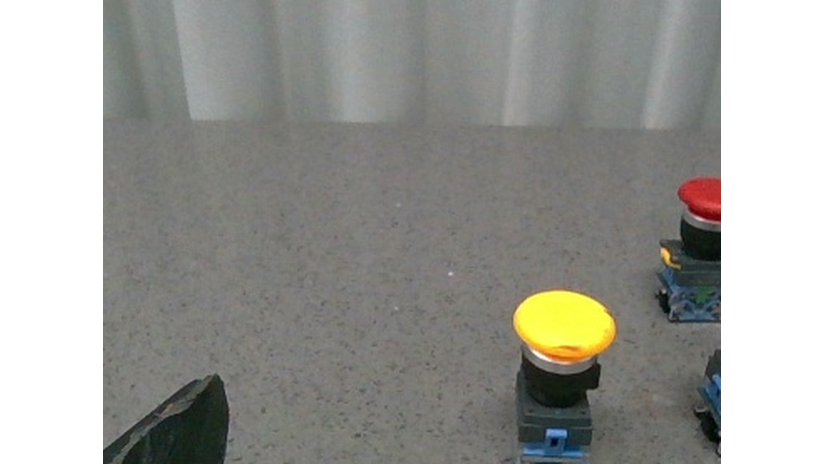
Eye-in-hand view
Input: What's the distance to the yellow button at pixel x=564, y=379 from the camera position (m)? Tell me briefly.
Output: Maybe 0.248 meters.
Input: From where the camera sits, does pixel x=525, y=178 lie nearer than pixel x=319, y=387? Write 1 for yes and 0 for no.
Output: 0
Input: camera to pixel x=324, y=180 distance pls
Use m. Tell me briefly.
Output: 0.553 meters or so.
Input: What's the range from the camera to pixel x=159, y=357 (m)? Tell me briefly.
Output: 0.349 meters.
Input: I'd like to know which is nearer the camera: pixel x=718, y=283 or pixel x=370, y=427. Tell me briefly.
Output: Pixel x=370, y=427.
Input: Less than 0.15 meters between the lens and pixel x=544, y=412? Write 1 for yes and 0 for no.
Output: 0
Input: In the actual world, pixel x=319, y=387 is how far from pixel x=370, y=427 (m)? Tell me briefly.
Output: Just about 0.038 meters.
